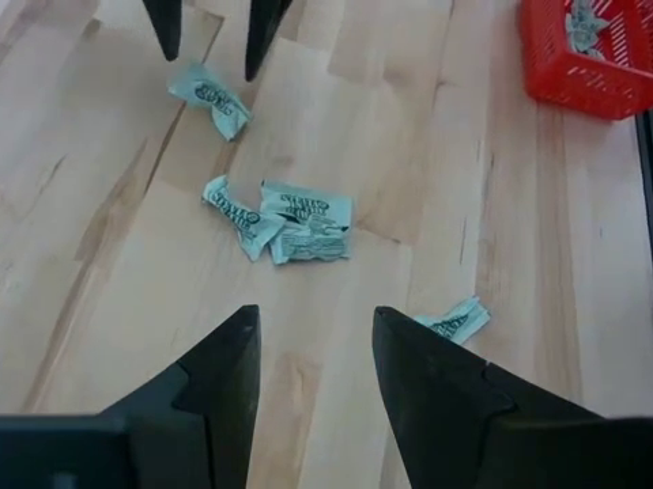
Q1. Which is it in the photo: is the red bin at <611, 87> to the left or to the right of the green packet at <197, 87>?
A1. right

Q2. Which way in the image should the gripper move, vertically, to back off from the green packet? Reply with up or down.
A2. down

